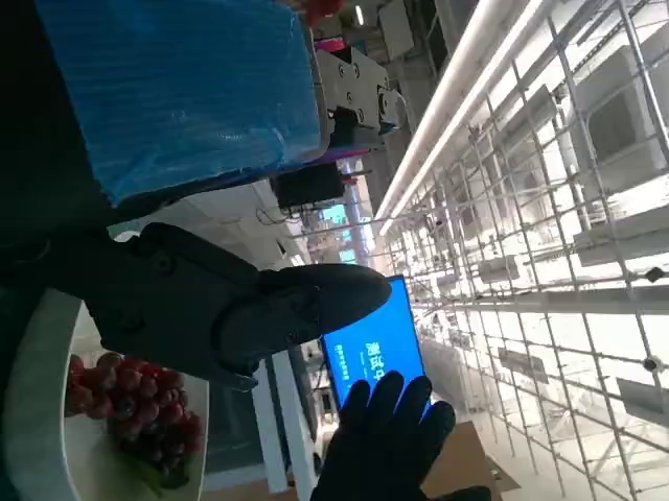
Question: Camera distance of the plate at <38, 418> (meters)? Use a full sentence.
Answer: In this image, the depth of the plate at <38, 418> is roughly 0.209 meters.

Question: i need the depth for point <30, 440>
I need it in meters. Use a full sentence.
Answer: Looking through the camera, point <30, 440> is about 0.207 meters away.

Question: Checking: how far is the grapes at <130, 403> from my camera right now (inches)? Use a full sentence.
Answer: The grapes at <130, 403> has a depth from the camera of 11.7 inches.

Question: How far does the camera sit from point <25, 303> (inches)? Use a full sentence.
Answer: Point <25, 303> is at a depth of 10.9 inches.

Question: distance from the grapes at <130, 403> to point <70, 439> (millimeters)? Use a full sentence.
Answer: Between the grapes at <130, 403> and point <70, 439>, the distance is 41 millimeters.

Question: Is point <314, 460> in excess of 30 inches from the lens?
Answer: yes

